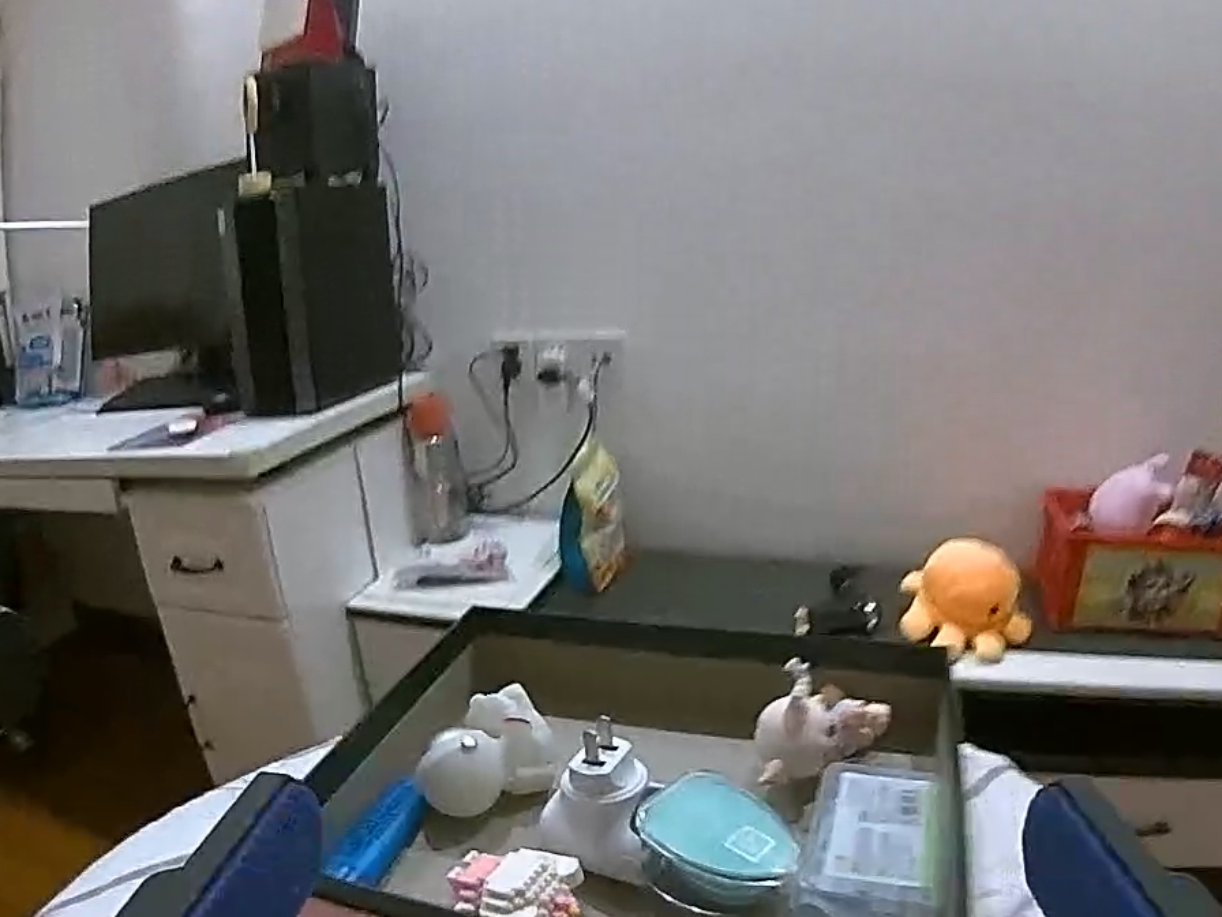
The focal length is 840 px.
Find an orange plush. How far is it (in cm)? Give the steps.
Location: (967, 586)
Endpoints: (963, 654), (971, 539)
Size in the image = sqrt((971 - 963)**2 + (654 - 539)**2) = 115 px
True size ~ 15.9 cm
Depth = focal length * true size / size in the image = 840 * 15.9 / 115 = 116.1 cm
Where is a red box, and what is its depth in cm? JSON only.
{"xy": [1164, 579], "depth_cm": 109.6}
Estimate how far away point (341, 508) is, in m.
1.248
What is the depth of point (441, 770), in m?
0.368
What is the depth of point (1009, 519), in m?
1.340
